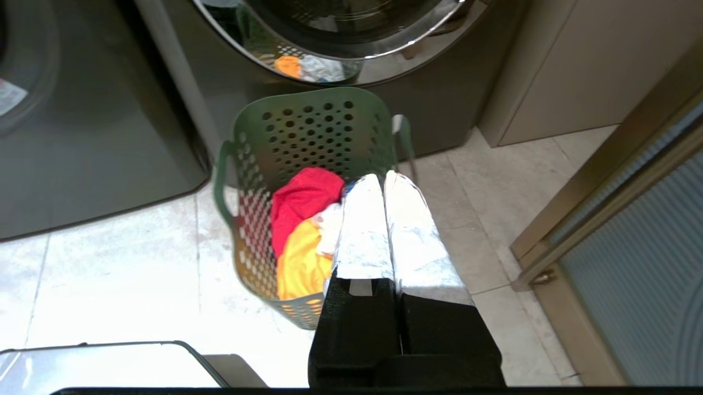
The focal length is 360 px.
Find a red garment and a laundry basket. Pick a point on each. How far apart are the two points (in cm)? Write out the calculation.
Red garment: at (311, 191), depth ~ 77.4 cm
Laundry basket: at (323, 128), depth ~ 72.2 cm
Difference in the image plane ~ 13.1 cm
Depth difference = 77.4 - 72.2 = 5.2 cm
Distance = sqrt(difference in the image plane**2 + depth difference**2) = sqrt(13.1**2 + 5.2**2) = 14.1 cm
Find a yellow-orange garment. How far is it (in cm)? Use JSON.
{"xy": [303, 266], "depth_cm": 68.5}
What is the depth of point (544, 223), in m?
0.68
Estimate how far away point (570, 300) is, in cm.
65.5
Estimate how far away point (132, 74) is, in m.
0.60
